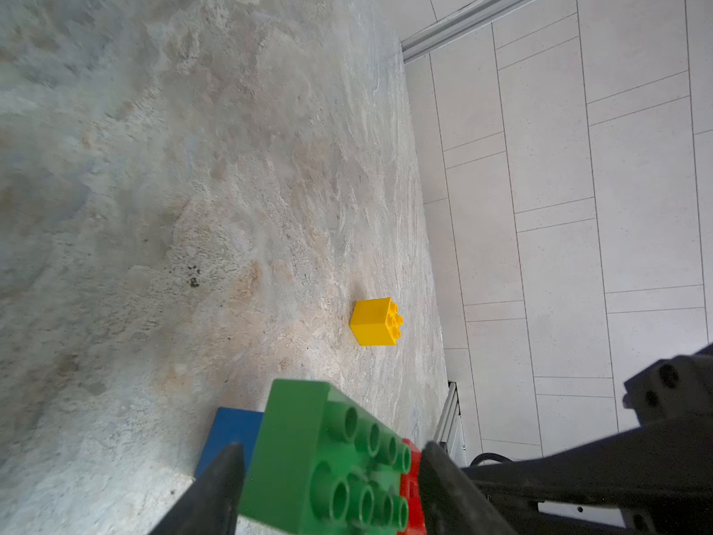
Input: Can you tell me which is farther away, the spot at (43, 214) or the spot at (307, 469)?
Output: The spot at (43, 214).
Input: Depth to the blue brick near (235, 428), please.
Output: 134 mm.
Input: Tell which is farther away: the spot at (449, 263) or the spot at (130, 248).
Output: The spot at (449, 263).
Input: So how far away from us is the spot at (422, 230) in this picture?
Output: 606 mm.
